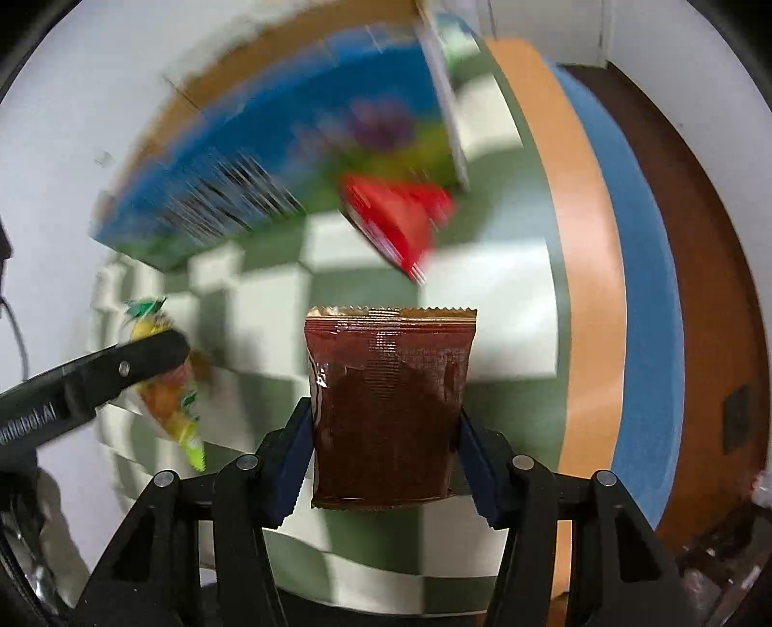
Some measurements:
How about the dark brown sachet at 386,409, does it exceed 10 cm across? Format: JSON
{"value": false}
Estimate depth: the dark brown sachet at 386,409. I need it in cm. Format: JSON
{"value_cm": 10.2}
